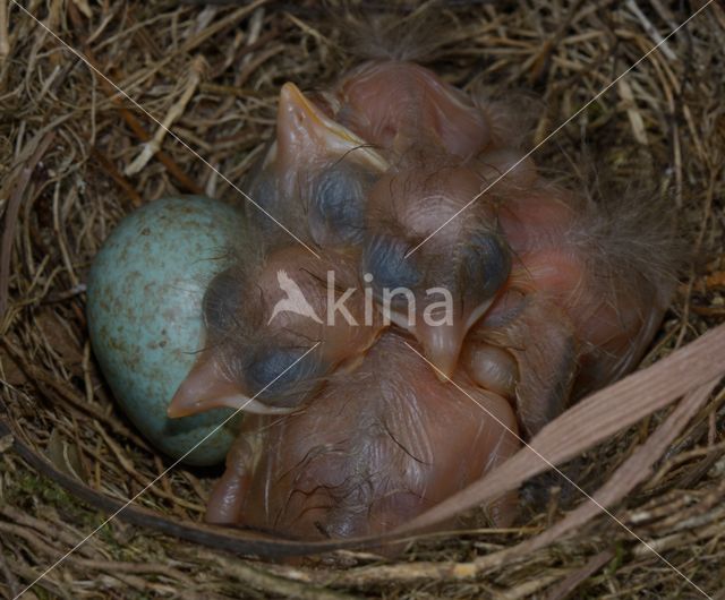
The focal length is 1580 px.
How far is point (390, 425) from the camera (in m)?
0.159
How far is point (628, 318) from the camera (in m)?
0.169
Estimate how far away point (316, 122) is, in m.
0.165
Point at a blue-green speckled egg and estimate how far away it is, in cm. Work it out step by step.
Pixel: (162, 316)
Opposite edges: (160, 447), (162, 200)
Apparent span = √((162 - 160)² + (447 - 200)²) = 247 px
Real span ≈ 2.6 cm
Distance from the camera = focal length × real span / apparent span = 1580 × 2.6 / 247 = 16.6 cm
